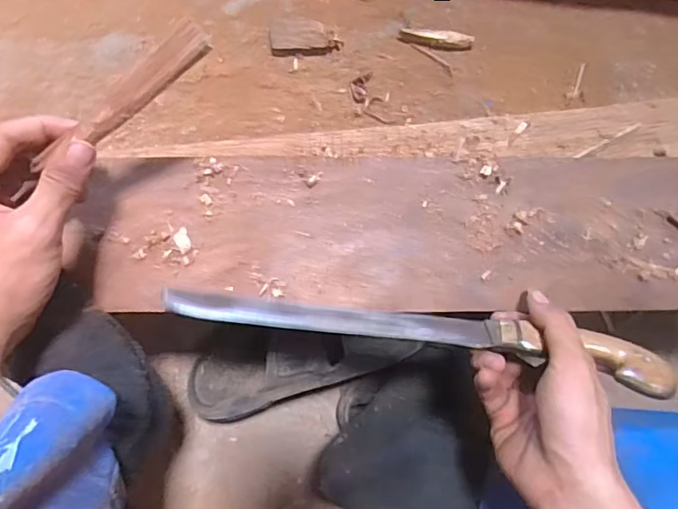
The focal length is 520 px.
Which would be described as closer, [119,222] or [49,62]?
[119,222]

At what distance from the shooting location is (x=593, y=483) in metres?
0.292

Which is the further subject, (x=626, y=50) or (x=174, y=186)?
(x=626, y=50)

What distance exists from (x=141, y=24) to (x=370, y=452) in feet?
1.655

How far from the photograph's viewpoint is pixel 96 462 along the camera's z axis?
28.4cm

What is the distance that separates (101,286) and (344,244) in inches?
7.19

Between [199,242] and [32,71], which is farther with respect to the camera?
[32,71]

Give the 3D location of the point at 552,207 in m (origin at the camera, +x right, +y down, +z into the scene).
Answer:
(0.157, -0.034, 0.379)

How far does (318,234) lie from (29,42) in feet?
1.443

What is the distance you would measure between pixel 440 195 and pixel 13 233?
0.894ft

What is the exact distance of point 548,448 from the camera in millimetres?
309

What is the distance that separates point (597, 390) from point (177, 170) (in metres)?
0.318

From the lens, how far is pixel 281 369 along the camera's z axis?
472 mm

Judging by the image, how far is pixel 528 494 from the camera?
1.031ft

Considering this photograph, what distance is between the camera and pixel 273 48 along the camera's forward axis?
0.570 metres

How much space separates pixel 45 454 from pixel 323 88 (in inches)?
17.85

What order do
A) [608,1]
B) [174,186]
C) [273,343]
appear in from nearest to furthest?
[174,186] < [273,343] < [608,1]

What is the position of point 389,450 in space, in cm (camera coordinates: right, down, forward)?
(4.4, 16.8, 44.3)

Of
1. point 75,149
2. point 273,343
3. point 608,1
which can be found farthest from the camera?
point 608,1

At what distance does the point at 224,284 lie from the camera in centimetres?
38.0

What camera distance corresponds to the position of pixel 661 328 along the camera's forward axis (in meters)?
0.579

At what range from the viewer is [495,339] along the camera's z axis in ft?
1.155

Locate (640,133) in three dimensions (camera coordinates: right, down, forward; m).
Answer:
(0.257, -0.103, 0.439)
